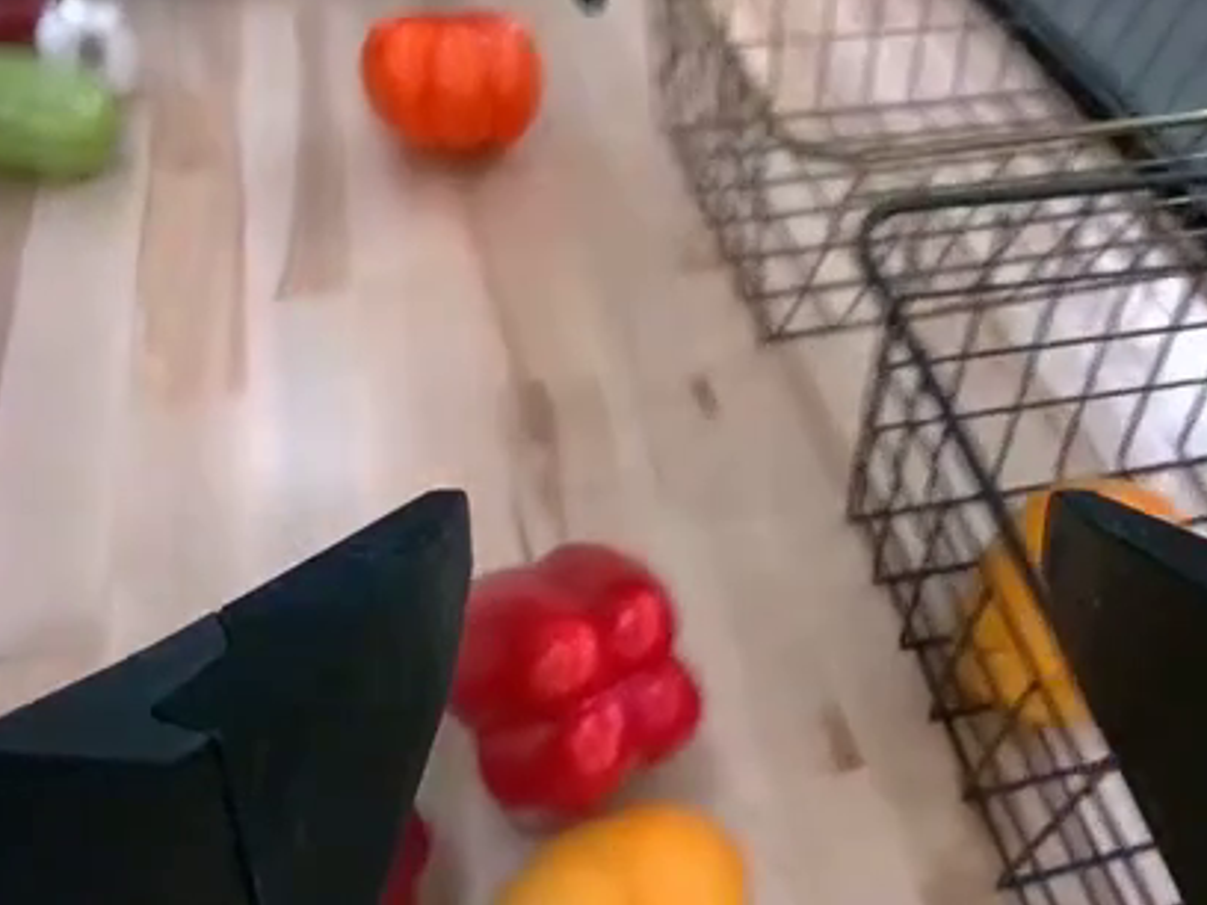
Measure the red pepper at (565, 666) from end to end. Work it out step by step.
Real size ~ 6.4 cm
Edges: (526, 567), (614, 787)
Size in pixels = sqrt((614 - 526)**2 + (787 - 567)**2) = 237 px
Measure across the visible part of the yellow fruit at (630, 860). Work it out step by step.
Real size ~ 5.0 cm
Edges: (533, 860), (741, 860)
Size in pixels = 741 - 533 = 208 px
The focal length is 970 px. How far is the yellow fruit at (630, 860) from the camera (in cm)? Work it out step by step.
Depth = focal length * real size / size in pixels = 970 * 5.0 / 208 = 23.3 cm
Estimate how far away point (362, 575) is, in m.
0.082
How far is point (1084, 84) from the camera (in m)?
0.551
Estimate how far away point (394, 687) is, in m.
0.084
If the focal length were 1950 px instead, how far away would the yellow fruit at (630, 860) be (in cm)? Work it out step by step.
Depth = focal length * real size / size in pixels = 1950 * 5.0 / 208 = 46.9 cm
